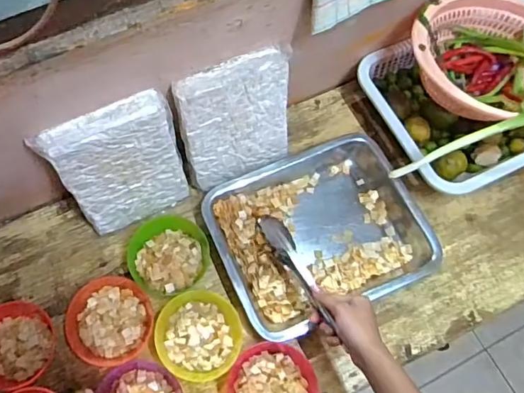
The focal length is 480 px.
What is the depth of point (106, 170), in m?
0.653
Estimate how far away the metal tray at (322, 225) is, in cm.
72.3
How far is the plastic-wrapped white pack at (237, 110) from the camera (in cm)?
69.3
